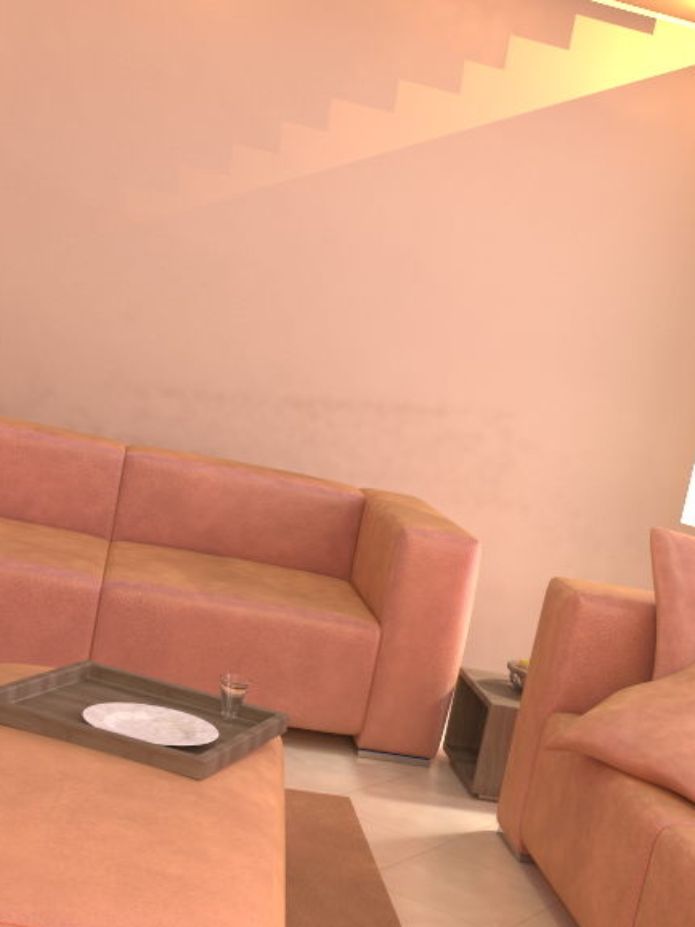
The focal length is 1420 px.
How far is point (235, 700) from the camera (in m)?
2.639
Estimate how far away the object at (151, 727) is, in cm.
251.9
